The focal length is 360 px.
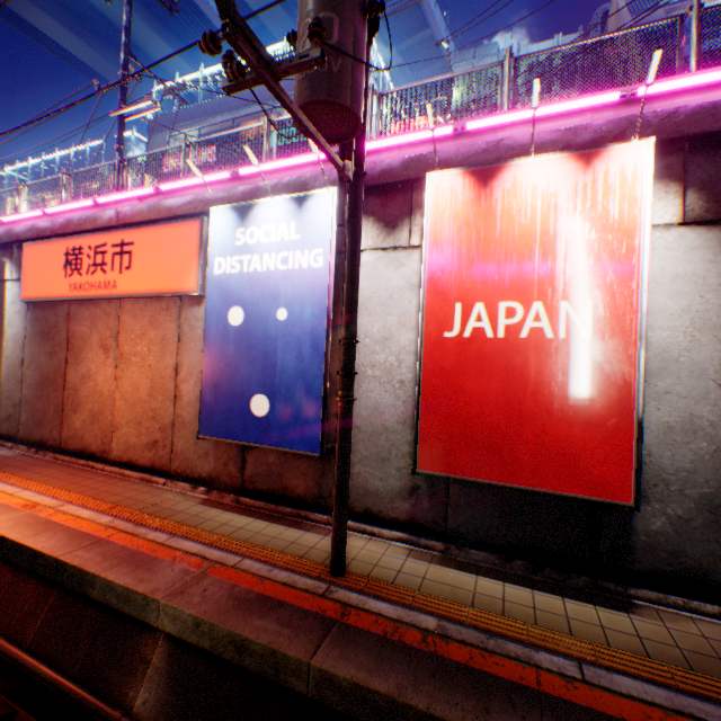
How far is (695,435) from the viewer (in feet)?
15.0

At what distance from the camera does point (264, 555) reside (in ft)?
17.1

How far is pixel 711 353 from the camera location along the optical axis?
452 cm

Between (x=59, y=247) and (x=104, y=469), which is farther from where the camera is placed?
(x=59, y=247)

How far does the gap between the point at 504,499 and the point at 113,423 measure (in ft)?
29.1

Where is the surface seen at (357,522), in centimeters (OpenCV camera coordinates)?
(-5, 276, 615)

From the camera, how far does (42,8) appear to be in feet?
95.3

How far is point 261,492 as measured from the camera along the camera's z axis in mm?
7051

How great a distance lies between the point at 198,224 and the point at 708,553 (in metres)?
9.96

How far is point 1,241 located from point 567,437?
49.8 feet

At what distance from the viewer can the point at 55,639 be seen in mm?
4648

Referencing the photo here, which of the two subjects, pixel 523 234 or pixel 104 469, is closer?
pixel 523 234

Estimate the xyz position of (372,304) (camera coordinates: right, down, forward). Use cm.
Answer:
(21, -97, 629)

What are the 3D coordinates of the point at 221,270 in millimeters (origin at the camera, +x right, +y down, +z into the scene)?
(-2607, -1678, 6754)

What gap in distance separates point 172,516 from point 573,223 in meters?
7.71

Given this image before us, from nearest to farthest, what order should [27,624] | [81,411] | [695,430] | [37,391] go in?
[695,430], [27,624], [81,411], [37,391]

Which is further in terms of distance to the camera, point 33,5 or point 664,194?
point 33,5

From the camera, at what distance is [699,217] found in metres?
4.58

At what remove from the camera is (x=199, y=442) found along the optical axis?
7.70 metres

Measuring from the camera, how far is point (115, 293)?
8.68 metres

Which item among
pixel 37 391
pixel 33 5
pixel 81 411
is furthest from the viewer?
pixel 33 5

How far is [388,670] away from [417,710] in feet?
1.30

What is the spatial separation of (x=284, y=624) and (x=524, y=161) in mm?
6336
